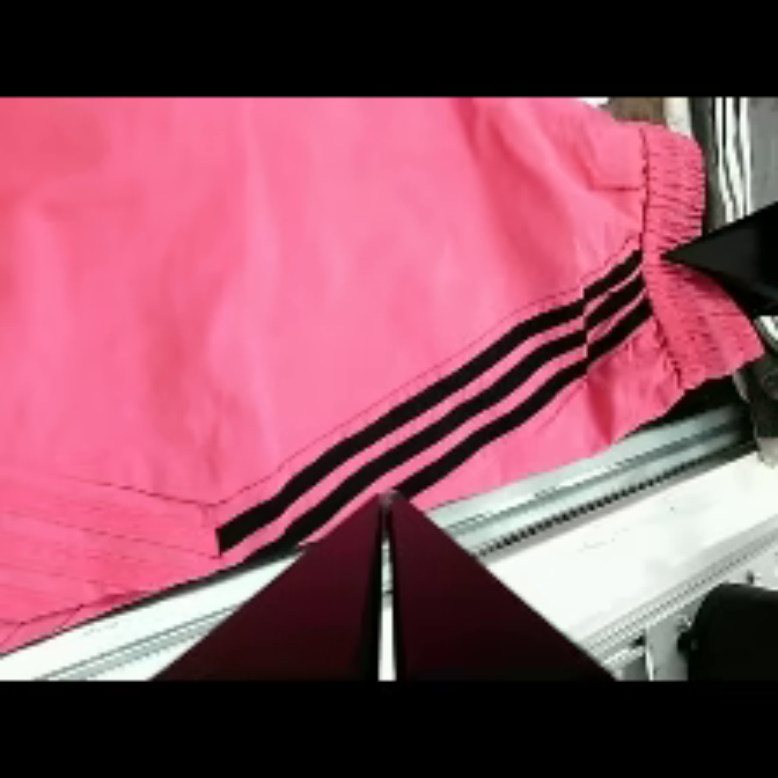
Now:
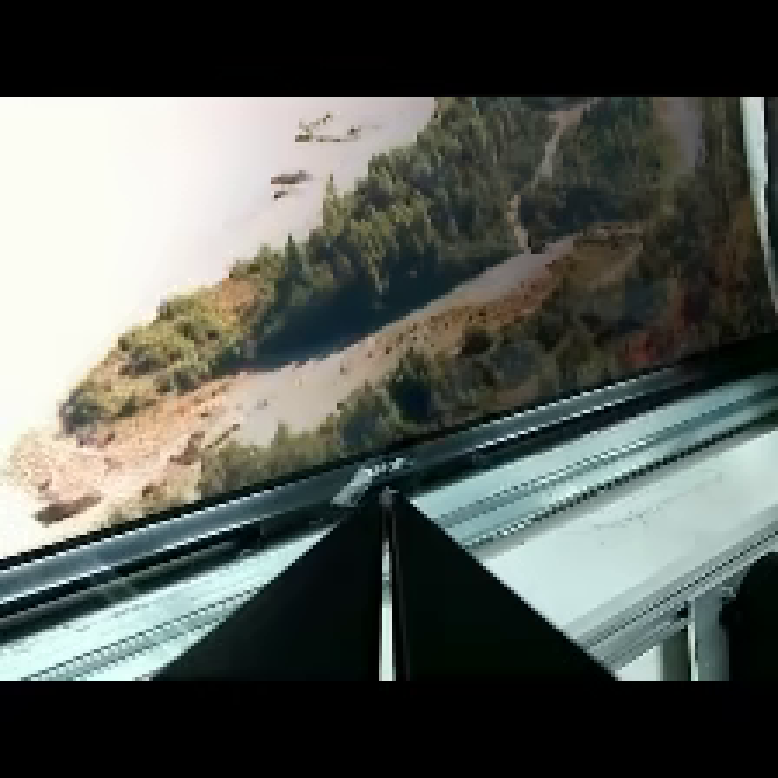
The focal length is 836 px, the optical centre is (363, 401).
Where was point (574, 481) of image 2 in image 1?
[530, 499]
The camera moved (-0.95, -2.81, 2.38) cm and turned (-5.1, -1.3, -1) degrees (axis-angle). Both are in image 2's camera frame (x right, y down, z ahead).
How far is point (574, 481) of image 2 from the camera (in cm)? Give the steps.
In image 1: (530, 499)
Lens distortion: small
Corrected for the turn = (530, 499) rotated by (5.1, 1.3, 1) degrees = (548, 427)
Disparity in y = 427 - 481 = -54 px
Pixels from centre = 427 - 401 = 26 px
Depth = (focal length * move down - pixels from centre * move ahead) / disparity = (836 * (-2.81) - 26 * 2.38) / (-54) = (-2349.16 - 61.88) / (-54) = -2411.04 / (-54) = 44.6 cm
